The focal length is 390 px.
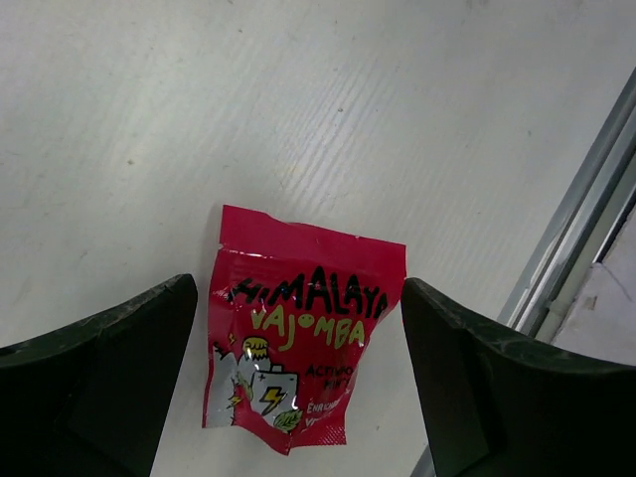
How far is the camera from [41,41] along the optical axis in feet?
0.423

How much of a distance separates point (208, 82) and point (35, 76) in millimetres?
57

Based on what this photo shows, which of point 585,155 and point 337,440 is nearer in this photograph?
point 337,440

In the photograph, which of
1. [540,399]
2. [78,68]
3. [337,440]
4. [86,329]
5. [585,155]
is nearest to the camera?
[540,399]

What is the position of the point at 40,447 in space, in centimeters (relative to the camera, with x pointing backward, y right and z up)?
(-6.9, -4.8, -3.7)

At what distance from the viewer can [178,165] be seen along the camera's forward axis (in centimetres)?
14.9

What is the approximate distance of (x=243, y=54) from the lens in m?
0.148

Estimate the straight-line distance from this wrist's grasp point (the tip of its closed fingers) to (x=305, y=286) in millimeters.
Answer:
12

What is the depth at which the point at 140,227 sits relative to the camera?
14.9 cm

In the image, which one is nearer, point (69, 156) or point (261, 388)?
point (69, 156)

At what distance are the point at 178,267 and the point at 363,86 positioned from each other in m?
0.107

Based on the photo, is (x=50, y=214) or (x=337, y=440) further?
(x=337, y=440)

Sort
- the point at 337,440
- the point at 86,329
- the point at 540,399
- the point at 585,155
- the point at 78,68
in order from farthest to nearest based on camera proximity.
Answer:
the point at 585,155, the point at 337,440, the point at 78,68, the point at 86,329, the point at 540,399

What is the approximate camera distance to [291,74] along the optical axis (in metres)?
0.155

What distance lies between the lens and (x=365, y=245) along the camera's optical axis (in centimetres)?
17.6

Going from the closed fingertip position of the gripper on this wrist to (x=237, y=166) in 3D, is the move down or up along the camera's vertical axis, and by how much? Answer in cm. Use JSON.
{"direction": "up", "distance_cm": 4.7}

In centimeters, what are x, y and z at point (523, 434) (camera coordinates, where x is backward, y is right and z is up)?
(-6.4, 3.5, -3.2)

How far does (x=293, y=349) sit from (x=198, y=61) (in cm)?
11.8

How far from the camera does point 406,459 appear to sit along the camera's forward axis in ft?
0.697

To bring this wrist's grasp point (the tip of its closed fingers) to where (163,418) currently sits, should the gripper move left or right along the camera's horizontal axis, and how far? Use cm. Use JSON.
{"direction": "left", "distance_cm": 4.0}

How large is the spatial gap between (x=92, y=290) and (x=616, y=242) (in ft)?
0.898

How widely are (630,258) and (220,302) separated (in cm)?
24.0

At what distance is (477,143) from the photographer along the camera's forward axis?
18.7 cm

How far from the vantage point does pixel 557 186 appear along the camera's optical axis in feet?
0.679

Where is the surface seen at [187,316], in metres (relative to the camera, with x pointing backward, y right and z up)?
(-0.140, -0.044, -0.027)

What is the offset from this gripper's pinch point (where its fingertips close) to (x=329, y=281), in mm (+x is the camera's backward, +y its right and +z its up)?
(-15, 13, 0)

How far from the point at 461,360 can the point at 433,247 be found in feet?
0.355
